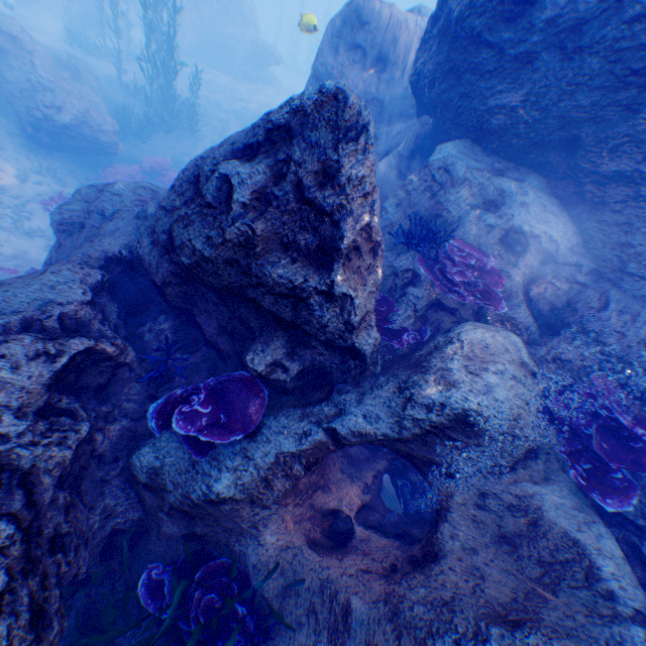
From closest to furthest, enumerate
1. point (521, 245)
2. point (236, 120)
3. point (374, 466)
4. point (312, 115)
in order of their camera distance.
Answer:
point (312, 115)
point (374, 466)
point (521, 245)
point (236, 120)

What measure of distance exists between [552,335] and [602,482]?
2.24 meters

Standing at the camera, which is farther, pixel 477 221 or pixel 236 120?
pixel 236 120

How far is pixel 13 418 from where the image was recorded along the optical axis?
9.08 feet

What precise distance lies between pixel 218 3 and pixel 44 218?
27.5 metres

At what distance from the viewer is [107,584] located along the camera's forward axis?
370 cm

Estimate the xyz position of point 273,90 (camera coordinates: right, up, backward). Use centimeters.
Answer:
(-448, 2086, -2895)

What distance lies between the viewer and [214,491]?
3439 millimetres

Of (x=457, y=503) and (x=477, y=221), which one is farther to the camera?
(x=477, y=221)

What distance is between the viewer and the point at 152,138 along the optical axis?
16.7m

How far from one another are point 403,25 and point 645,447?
11285 mm

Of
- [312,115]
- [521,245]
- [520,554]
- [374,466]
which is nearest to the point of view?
[312,115]

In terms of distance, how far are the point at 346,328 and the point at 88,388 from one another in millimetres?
3150

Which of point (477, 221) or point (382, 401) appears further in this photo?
point (477, 221)

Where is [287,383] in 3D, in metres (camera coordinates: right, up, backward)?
(-0.48, -0.80, -4.30)

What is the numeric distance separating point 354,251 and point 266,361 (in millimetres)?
1723

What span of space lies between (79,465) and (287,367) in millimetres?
2435

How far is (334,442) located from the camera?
12.8 feet

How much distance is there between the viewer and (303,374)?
4.46m

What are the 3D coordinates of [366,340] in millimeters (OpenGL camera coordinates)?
(557, -224, -4098)

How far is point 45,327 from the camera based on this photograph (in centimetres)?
347

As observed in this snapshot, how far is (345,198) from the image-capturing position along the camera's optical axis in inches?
132

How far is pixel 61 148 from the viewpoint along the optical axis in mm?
13094
